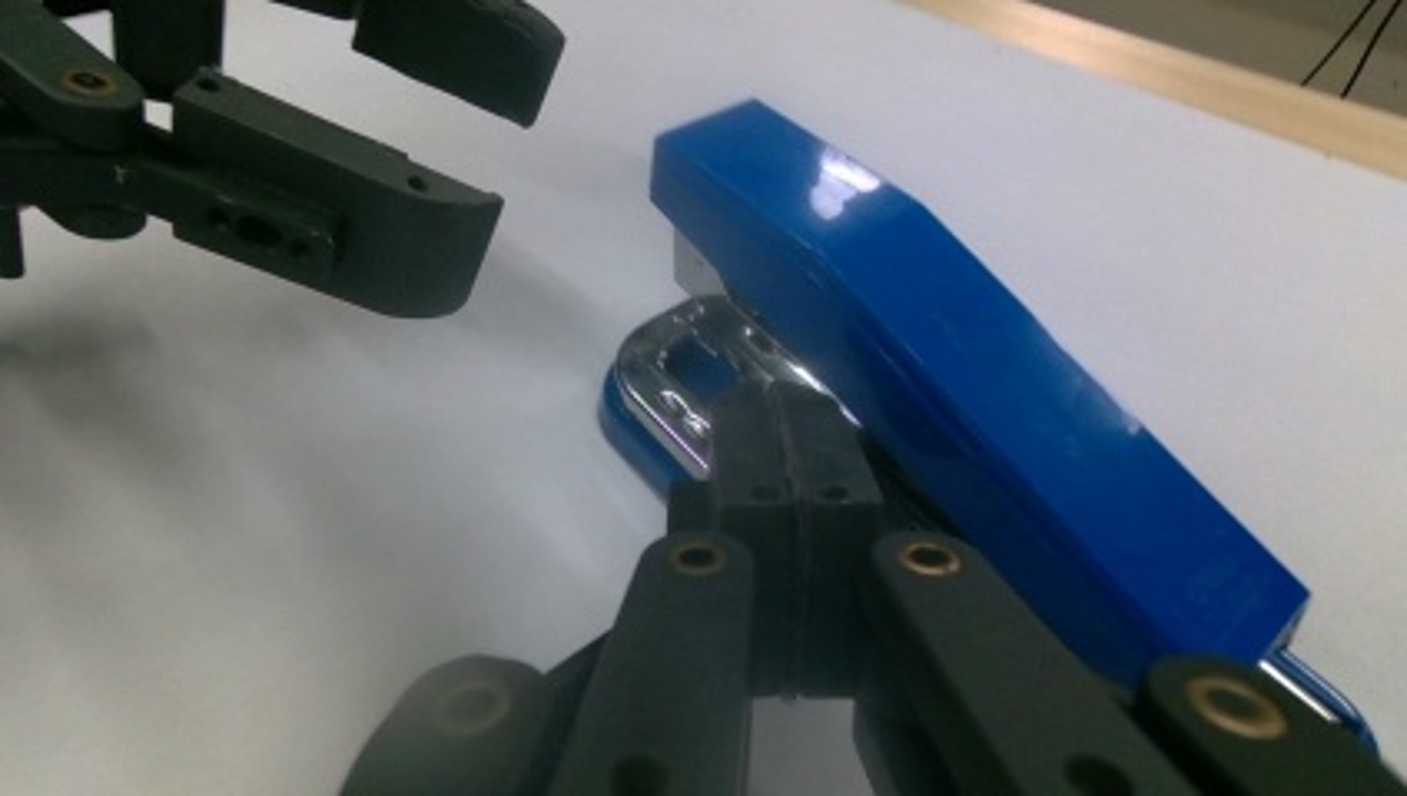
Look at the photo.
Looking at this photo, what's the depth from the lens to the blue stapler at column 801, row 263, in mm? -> 103 mm.
